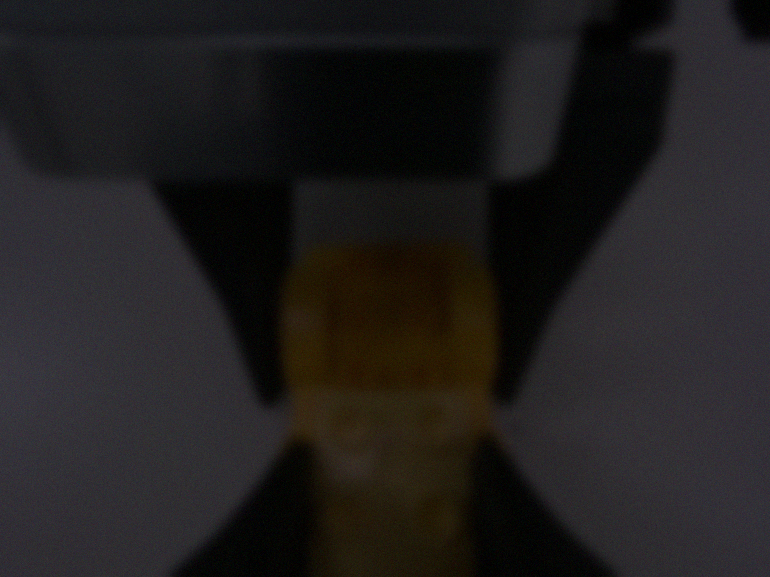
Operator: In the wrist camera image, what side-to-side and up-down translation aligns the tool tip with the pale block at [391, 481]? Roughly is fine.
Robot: 0 millimetres right, 2 millimetres down
